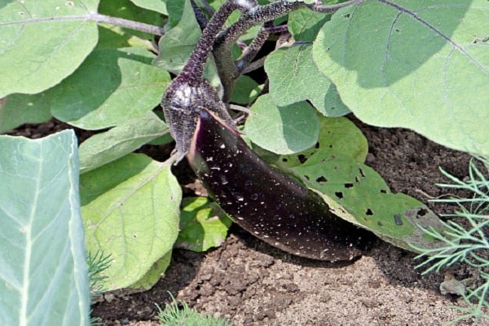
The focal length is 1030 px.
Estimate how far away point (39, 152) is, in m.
0.622
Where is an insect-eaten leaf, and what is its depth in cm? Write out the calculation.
Position in the image: (368, 200)
Opposite edges: (305, 161), (442, 244)
Apparent size = sqrt((442 - 305)**2 + (244 - 161)**2) = 160 px
Physical size ~ 12.3 cm
Depth = focal length * physical size / apparent size = 1030 * 12.3 / 160 = 79.2 cm
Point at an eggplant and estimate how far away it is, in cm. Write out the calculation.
Position in the image: (268, 197)
Opposite edges: (193, 138), (350, 259)
Apparent size = sqrt((350 - 193)**2 + (259 - 138)**2) = 198 px
Physical size ~ 14.8 cm
Depth = focal length * physical size / apparent size = 1030 * 14.8 / 198 = 77.0 cm
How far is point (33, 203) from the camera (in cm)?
61.3
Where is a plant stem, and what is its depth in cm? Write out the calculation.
Position in the image: (127, 24)
Opposite edges: (90, 15), (164, 32)
Apparent size = sqrt((164 - 90)**2 + (32 - 15)**2) = 76 px
Physical size ~ 6.1 cm
Depth = focal length * physical size / apparent size = 1030 * 6.1 / 76 = 82.7 cm
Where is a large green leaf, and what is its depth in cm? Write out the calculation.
Position in the image: (130, 214)
Opposite edges: (127, 286), (134, 154)
Apparent size = sqrt((134 - 127)**2 + (286 - 154)**2) = 132 px
Physical size ~ 10.2 cm
Depth = focal length * physical size / apparent size = 1030 * 10.2 / 132 = 79.6 cm
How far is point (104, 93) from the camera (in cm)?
82.1
